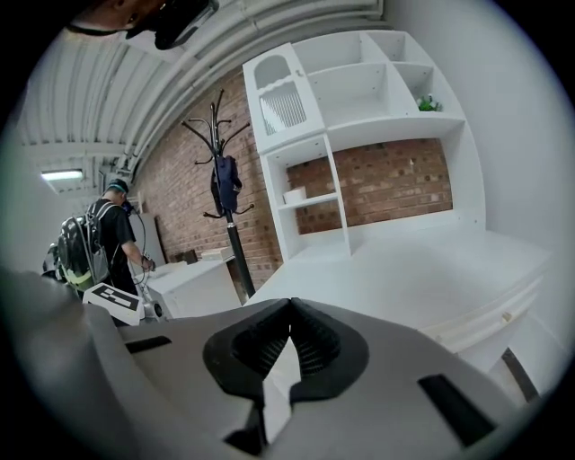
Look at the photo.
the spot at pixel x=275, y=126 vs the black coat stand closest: spot at pixel x=275, y=126
